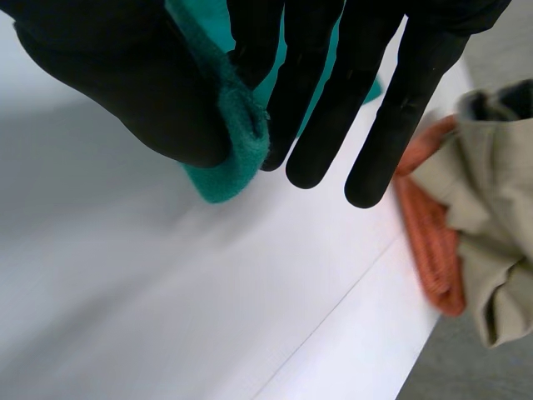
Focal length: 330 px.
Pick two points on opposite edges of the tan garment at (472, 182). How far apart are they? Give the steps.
Real size ≈ 23.6 cm
Edges: (472, 93), (472, 312)
Size in pixels = 312 - 93 = 219 px
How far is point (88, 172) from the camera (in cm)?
17.9
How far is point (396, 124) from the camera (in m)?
0.12
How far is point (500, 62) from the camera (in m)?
0.58
